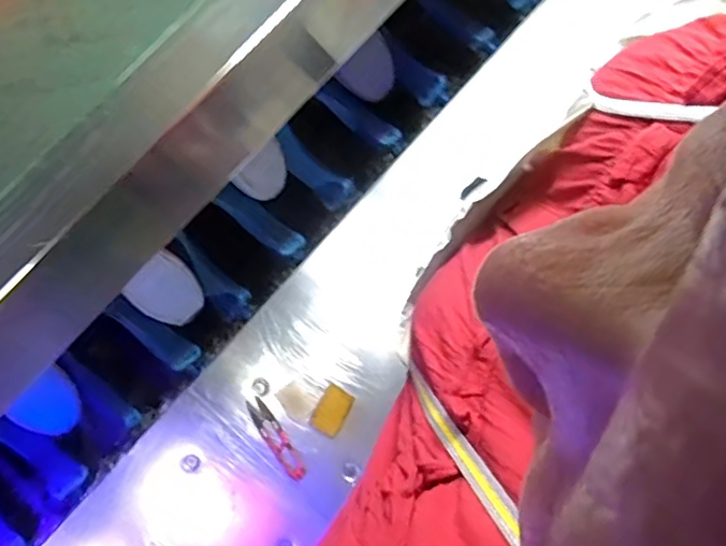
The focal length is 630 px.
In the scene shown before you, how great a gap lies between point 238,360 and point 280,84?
315mm

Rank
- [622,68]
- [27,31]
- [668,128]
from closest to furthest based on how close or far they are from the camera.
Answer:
[668,128]
[622,68]
[27,31]

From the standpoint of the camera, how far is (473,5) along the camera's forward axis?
0.882 metres

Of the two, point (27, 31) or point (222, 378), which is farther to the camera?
point (222, 378)

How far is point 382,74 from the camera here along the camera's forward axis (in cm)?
84.7

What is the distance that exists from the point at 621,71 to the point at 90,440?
2.668ft

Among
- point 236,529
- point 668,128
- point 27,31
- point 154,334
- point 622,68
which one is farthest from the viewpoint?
point 154,334

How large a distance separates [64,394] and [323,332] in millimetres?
328

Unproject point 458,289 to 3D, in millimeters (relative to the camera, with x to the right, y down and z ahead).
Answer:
(50, 9, 332)

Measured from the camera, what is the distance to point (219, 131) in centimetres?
63.9

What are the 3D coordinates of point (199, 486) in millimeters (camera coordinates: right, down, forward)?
(-186, 242, 712)

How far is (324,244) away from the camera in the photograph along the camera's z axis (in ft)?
2.504

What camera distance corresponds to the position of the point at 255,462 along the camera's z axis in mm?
710

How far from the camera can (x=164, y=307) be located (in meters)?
0.776

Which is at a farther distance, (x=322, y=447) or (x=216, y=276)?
(x=216, y=276)

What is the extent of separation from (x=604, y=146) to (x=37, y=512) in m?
0.869

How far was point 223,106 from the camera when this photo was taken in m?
0.627

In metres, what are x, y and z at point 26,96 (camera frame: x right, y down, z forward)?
(-0.181, -0.095, 0.336)

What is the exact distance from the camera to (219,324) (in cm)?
85.3

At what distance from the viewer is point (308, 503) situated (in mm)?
700

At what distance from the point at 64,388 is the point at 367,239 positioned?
412 mm

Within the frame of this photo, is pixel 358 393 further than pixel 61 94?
Yes

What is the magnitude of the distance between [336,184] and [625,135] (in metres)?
0.548
